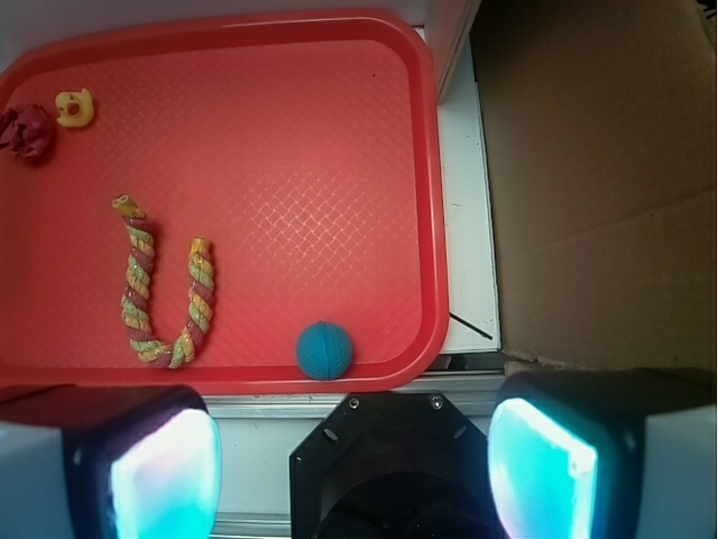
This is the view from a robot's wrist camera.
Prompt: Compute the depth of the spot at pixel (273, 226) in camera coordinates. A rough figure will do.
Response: 30 cm.

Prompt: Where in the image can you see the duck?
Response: (75, 109)

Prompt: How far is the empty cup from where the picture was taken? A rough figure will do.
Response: Not found.

